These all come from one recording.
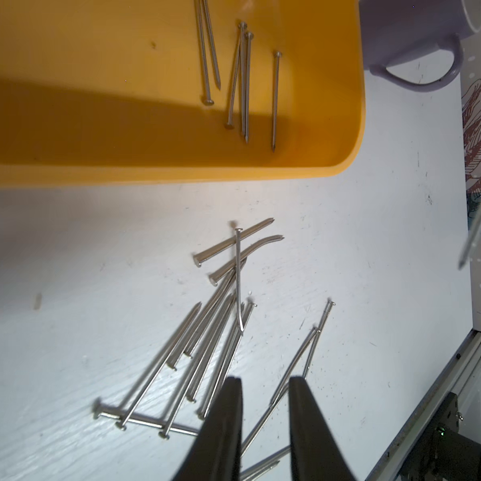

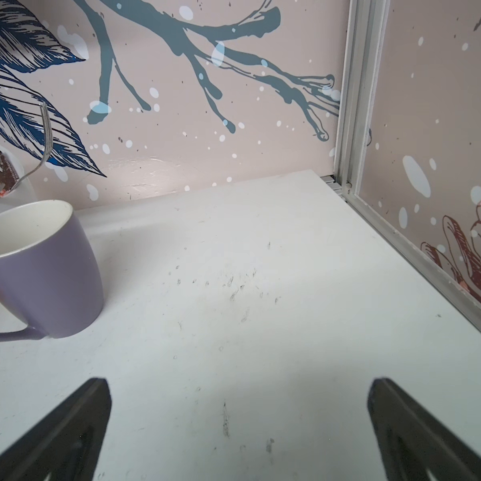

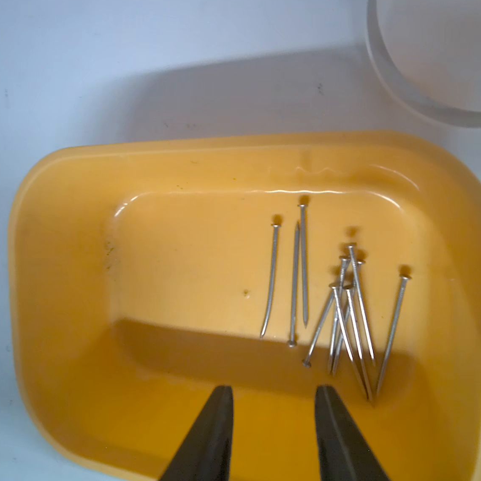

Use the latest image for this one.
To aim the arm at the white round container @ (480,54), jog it 11 cm right and 10 cm up.
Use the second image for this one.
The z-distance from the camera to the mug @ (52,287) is 22 cm.
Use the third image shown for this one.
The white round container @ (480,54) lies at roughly 15 cm from the camera.
